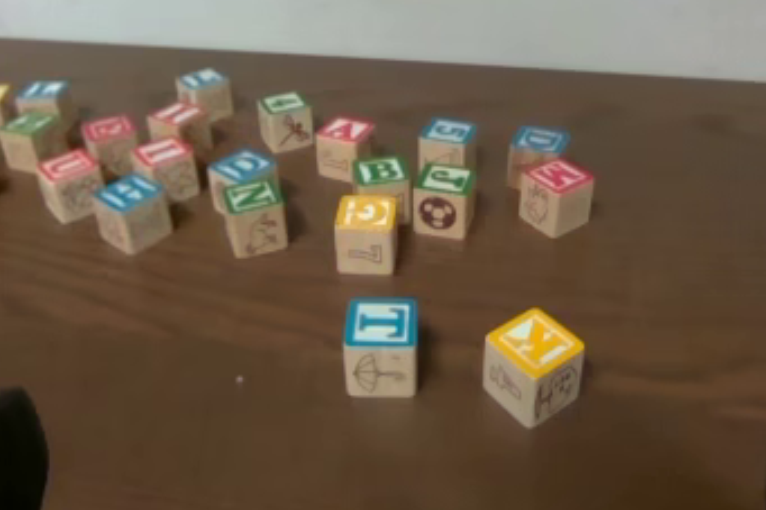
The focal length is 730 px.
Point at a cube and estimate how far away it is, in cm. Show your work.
Location: (533, 349)
Edge pixels: (492, 330), (572, 400)
Size in pixels = sqrt((572 - 492)^2 + (400 - 330)^2) = 106 px
True size: about 4.4 cm
Distance from the camera = focal length * true size / size in pixels = 730 * 4.4 / 106 = 30.3 cm
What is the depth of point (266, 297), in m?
0.375
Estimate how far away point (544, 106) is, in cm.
55.5
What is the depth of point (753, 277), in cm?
37.7
